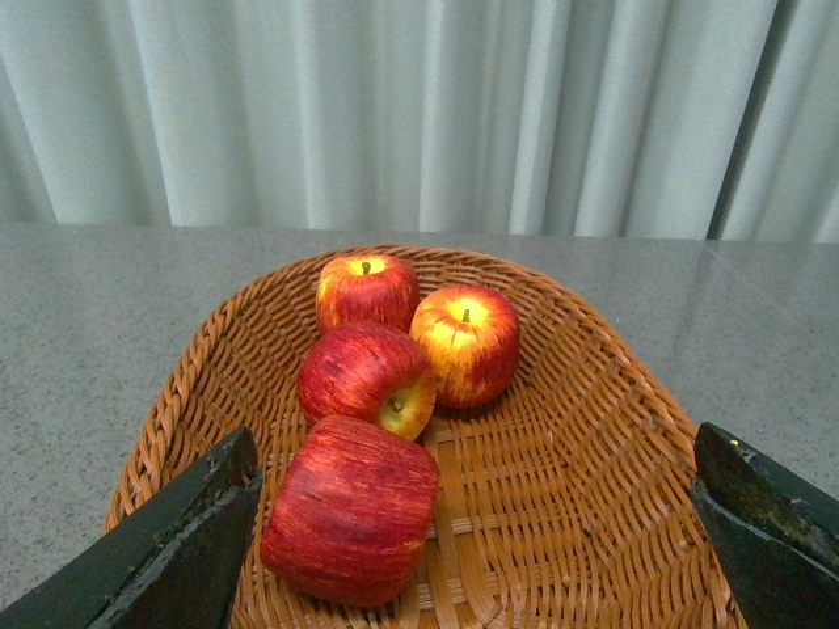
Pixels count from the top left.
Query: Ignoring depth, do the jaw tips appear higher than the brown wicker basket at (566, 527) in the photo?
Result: Yes.
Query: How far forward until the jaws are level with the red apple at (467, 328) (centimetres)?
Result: Still 17.4 cm.
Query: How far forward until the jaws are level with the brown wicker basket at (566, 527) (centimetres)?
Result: Still 9.0 cm.
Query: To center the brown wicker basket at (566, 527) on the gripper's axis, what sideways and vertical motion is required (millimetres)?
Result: It's 62 mm to the right and 141 mm down.
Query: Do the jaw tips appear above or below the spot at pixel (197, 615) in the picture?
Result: In the picture, the jaw tips are above the spot at pixel (197, 615).
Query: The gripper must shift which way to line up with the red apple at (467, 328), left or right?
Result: Should be right.
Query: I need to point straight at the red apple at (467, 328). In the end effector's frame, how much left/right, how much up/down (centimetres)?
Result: The alignment correction needed for the red apple at (467, 328) in the tool frame is 1.8 cm to the right and 7.9 cm down.
